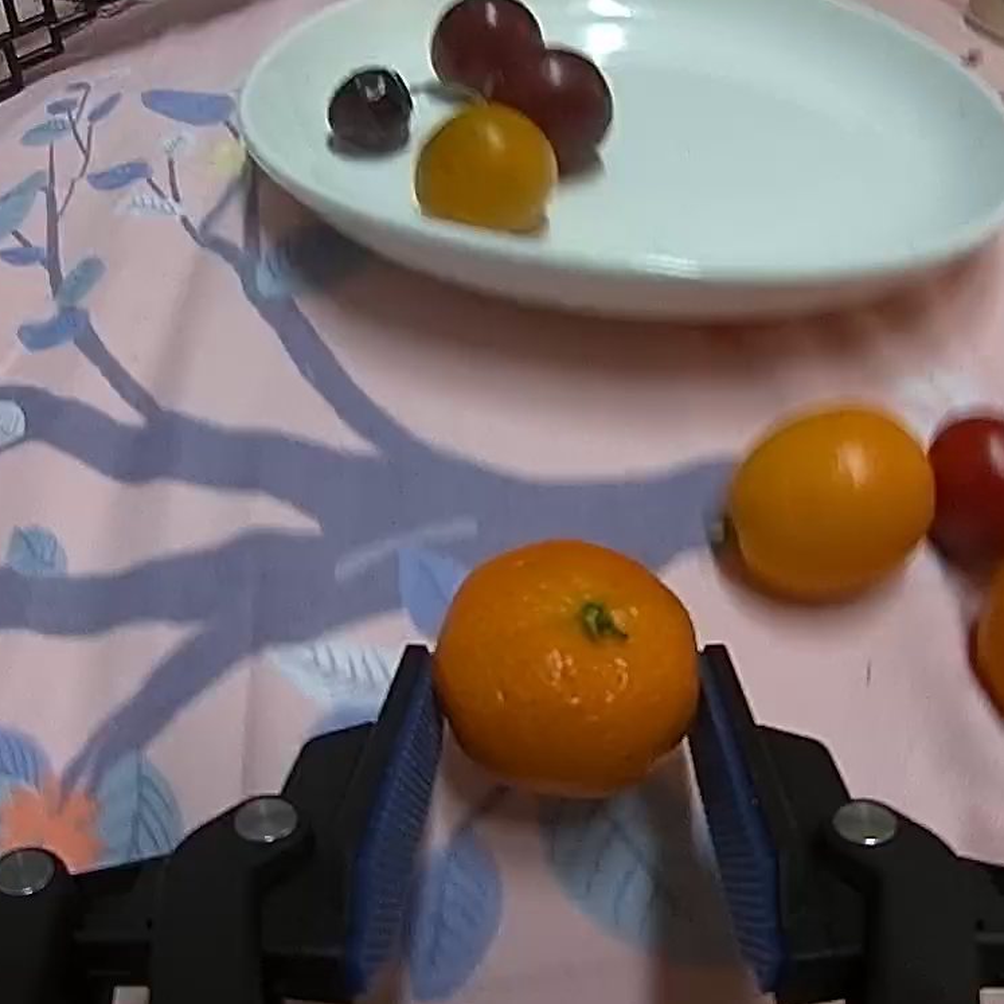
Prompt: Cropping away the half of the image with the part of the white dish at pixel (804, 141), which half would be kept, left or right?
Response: Left.

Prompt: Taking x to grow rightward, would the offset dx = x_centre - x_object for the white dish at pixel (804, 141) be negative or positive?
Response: Negative.

